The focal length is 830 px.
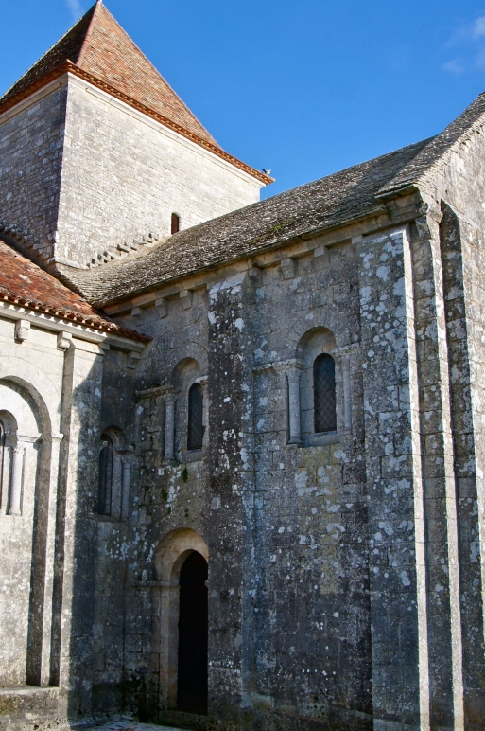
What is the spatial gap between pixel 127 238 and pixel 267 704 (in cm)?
1089

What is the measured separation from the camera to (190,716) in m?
13.1

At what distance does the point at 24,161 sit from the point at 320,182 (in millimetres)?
7146

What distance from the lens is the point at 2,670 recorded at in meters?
12.5

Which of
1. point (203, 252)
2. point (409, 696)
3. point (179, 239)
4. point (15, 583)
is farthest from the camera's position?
point (179, 239)

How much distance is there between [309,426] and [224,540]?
2.17 metres

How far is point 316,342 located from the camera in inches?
507

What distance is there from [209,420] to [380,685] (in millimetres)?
4859

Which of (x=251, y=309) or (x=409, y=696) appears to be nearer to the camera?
(x=409, y=696)

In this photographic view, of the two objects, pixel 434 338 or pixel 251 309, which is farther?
pixel 251 309

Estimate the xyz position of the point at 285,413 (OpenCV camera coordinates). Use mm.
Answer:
(661, 728, 12720)

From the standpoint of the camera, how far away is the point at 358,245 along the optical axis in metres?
12.3

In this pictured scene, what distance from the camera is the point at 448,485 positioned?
10.9 metres

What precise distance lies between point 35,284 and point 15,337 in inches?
66.0

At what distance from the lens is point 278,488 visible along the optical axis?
494 inches

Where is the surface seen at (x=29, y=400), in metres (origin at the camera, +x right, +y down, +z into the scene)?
(-3.55, 0.57, 13.69)

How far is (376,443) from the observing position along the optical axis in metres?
11.3

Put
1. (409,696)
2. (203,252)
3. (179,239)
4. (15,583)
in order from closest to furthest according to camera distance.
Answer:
(409,696) < (15,583) < (203,252) < (179,239)

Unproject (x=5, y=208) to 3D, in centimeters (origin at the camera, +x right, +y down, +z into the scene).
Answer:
(-550, -363, 1895)

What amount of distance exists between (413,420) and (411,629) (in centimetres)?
263

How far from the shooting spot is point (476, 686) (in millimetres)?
10346

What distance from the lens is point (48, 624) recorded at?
12934 millimetres

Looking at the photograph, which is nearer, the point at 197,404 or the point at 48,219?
the point at 197,404
